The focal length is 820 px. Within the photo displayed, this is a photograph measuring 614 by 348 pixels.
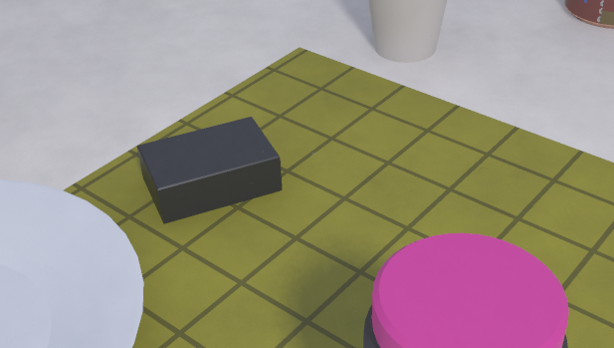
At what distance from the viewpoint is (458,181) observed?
50.7cm

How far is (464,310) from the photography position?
0.837ft

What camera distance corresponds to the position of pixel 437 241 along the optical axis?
28.1cm

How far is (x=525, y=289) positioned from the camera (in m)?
0.262

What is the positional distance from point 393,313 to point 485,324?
28 mm

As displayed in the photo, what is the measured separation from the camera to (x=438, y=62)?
0.628 m

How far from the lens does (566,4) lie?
0.683 m

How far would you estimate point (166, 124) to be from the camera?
572 millimetres

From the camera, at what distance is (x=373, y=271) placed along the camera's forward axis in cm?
44.6

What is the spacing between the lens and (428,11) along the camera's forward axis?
0.601 metres

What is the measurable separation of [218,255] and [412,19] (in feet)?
0.811

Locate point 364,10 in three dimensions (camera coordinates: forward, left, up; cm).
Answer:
(70.3, -4.9, 13.9)

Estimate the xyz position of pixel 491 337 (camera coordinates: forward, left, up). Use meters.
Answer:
(0.246, -0.055, -0.049)

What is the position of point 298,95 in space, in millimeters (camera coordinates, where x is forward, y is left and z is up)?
(595, 6, 57)
